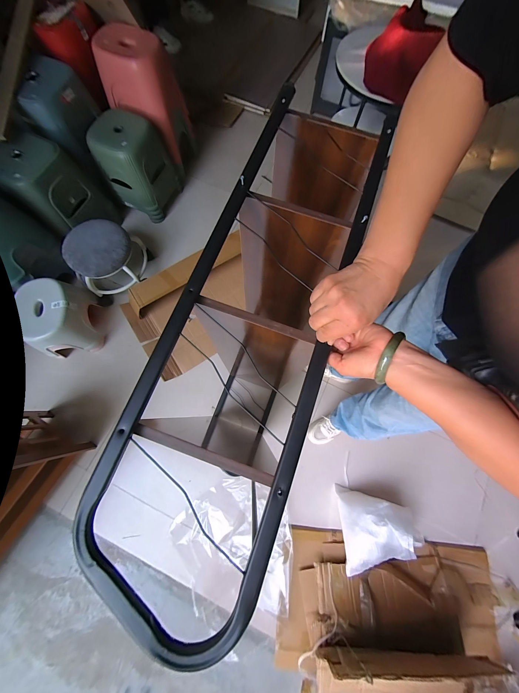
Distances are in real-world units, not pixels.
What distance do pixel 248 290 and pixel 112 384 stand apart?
80.8 centimetres

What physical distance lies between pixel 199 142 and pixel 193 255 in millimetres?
762

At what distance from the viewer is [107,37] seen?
3.298ft

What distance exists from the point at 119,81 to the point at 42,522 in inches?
75.77

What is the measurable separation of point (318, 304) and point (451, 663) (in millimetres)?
1202

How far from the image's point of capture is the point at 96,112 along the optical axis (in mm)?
1133

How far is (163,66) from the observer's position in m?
1.076

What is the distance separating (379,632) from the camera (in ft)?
2.831

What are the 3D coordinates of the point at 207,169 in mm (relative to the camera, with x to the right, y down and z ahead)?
(-322, -1100, 1518)

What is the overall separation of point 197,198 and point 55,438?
4.784 ft

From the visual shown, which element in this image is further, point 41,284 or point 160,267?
point 160,267

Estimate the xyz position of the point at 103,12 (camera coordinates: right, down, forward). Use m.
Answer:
(-0.696, -1.493, 1.088)

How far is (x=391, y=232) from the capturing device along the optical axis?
0.272m

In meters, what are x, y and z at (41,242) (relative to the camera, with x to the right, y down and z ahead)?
(-0.942, -0.450, 1.052)

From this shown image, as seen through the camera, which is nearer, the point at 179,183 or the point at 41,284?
the point at 41,284

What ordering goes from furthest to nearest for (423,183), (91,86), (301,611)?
(91,86) → (301,611) → (423,183)

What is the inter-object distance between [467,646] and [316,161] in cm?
168.5

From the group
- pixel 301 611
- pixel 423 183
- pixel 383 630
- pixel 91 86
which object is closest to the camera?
pixel 423 183

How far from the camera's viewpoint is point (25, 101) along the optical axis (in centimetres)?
97.0

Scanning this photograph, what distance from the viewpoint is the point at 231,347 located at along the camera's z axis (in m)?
1.203

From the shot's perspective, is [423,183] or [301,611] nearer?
[423,183]

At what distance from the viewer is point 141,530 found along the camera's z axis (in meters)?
1.022

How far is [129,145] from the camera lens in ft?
3.541
